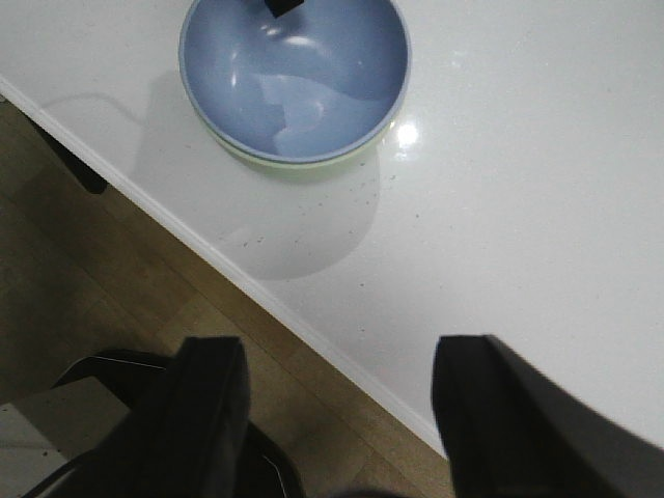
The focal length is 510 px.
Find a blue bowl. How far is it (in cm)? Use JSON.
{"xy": [296, 88], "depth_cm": 37.0}
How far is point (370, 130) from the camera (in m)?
0.317
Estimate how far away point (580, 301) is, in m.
0.324
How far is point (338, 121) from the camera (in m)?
0.349
